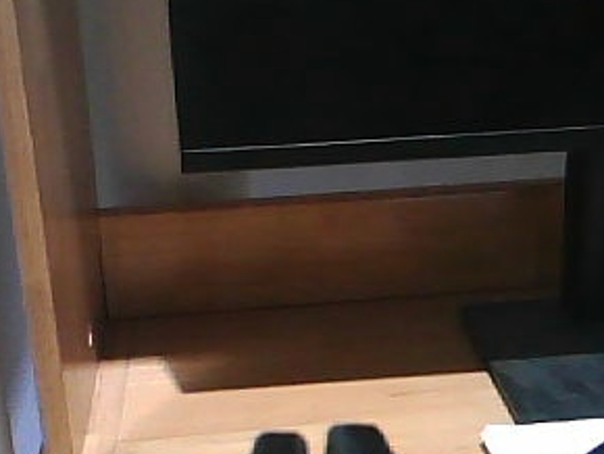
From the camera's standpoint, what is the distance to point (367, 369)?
0.67 m

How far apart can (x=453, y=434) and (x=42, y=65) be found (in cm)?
30.5

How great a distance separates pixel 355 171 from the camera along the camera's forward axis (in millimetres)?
765

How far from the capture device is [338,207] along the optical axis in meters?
0.74

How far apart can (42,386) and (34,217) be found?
0.304ft

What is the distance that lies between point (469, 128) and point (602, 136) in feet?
0.25

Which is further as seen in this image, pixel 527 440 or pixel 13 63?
pixel 527 440

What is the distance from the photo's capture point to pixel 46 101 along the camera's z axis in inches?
21.32

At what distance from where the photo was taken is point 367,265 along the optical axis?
0.76 m

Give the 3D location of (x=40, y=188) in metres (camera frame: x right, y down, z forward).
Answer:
(-0.130, -0.019, 0.513)

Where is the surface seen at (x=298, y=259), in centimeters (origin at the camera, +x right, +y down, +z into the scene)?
(-0.3, 2.4, 75.6)

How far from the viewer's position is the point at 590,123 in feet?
1.86

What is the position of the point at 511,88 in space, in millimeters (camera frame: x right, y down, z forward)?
(113, -75, 559)

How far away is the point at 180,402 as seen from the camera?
63.6cm

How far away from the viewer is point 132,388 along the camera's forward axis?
65.9 centimetres

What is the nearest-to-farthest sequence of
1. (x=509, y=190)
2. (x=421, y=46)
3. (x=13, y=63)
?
(x=13, y=63) < (x=421, y=46) < (x=509, y=190)

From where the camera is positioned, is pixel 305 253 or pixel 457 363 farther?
pixel 305 253

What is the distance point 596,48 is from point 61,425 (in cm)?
35.2

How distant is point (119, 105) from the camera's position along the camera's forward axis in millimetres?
734

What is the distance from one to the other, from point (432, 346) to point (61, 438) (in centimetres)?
25.9

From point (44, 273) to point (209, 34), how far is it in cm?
15.0

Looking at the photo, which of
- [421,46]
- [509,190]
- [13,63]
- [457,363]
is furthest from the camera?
[509,190]
